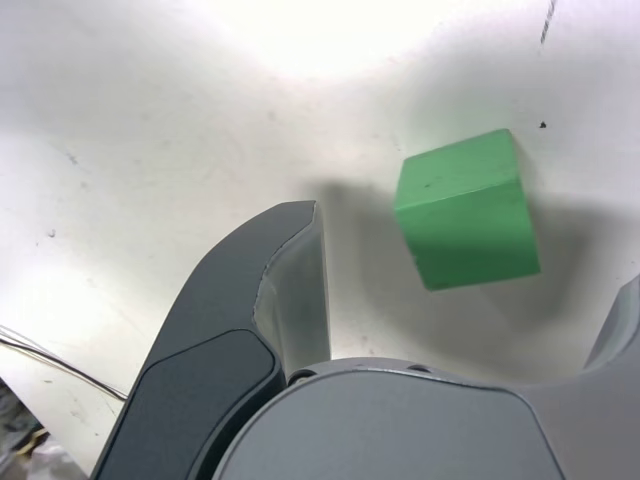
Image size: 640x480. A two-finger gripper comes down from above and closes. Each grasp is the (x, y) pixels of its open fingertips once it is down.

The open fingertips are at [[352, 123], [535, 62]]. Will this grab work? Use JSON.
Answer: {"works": false, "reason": "misses"}

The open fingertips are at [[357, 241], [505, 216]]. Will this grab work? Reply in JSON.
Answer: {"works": false, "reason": "finger_hits_object"}

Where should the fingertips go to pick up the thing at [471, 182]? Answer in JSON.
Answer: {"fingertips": [[390, 216], [555, 176]]}

